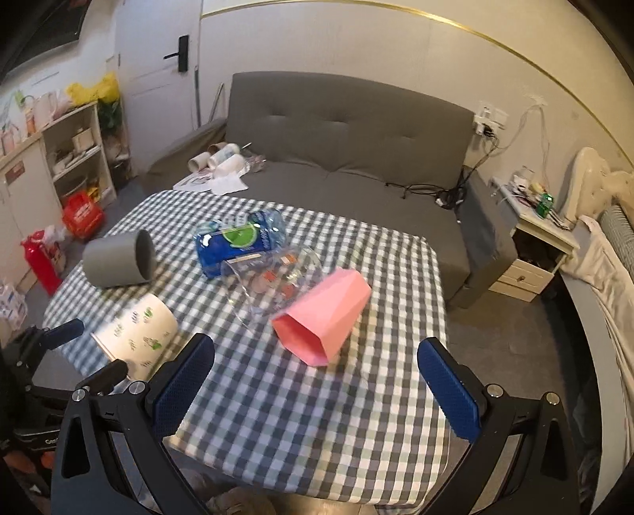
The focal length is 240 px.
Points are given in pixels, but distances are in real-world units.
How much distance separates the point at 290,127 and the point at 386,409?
44.27 inches

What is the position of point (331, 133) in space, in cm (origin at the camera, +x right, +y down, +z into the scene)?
(5.9, -58.6, 97.2)

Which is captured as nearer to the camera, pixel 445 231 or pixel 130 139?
pixel 445 231

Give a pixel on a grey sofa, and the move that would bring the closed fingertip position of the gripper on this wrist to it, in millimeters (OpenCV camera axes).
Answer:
(349, 135), offset (137, -609, 828)

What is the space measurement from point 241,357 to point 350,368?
11.0cm

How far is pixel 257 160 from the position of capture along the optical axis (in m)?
0.940

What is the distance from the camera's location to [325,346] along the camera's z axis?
0.643 feet

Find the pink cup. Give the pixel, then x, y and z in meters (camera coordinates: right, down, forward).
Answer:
(323, 317), at (0.005, 0.044, 0.206)

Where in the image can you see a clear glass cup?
(274, 281)

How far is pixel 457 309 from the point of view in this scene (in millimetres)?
935

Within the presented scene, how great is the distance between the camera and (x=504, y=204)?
84.4cm

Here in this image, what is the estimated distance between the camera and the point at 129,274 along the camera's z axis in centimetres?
24.0

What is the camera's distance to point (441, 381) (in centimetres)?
7.7

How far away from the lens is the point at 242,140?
107.1 cm

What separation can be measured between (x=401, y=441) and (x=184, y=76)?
176.8 centimetres

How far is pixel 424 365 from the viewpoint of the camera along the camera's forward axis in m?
0.094

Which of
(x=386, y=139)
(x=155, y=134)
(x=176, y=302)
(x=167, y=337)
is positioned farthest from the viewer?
(x=155, y=134)

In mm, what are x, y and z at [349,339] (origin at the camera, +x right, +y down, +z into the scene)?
(34, 80, 255)

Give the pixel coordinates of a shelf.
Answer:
(75, 159)

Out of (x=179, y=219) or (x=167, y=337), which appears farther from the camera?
(x=179, y=219)

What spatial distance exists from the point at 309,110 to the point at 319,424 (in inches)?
44.22
